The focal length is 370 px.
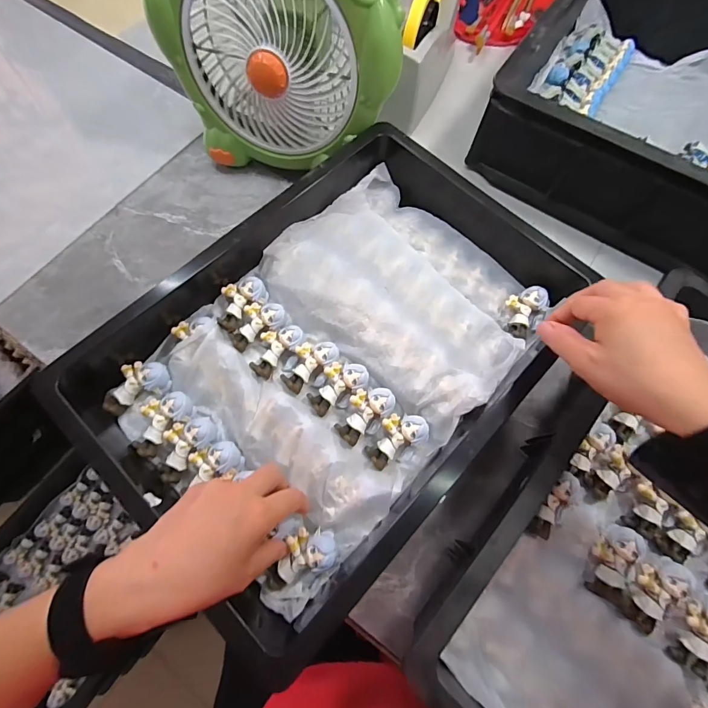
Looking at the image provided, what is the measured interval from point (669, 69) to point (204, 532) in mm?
860

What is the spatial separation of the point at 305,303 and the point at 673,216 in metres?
0.434

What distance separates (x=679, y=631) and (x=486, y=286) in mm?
353

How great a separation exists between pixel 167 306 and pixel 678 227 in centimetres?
58.2

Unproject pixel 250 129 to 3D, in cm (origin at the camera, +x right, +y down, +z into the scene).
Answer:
(-12.4, -26.7, 43.6)

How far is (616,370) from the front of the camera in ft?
0.810

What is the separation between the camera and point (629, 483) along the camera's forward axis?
0.361m

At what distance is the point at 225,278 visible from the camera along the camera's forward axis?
384 mm

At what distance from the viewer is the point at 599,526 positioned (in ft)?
1.136

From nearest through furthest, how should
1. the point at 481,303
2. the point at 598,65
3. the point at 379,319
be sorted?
1. the point at 379,319
2. the point at 481,303
3. the point at 598,65

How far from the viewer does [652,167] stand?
1.309ft

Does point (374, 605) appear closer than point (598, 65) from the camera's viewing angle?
Yes

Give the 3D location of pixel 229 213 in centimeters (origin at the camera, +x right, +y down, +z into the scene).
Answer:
(-16.4, -18.2, 47.6)

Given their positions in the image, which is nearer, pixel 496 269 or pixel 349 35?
pixel 349 35

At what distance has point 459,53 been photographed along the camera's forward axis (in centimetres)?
59.6

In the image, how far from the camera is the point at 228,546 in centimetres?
24.6

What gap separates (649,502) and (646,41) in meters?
0.688

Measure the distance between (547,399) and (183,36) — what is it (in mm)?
540

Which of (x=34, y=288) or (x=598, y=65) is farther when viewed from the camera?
(x=598, y=65)

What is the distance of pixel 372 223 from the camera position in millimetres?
441

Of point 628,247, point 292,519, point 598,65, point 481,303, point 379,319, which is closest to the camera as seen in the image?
point 292,519

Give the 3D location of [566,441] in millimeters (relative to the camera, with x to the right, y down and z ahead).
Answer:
(179, 74, 320)

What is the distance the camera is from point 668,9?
0.556 metres
